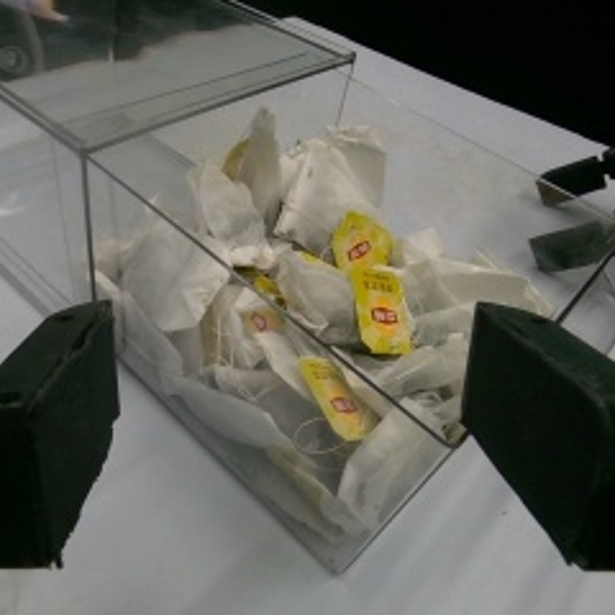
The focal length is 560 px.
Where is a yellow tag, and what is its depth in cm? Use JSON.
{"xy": [352, 418], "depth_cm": 18.3}
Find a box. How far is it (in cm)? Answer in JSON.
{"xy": [157, 152], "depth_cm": 20.9}
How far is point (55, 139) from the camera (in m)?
0.186
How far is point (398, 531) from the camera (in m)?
0.217
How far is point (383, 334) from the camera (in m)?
0.200
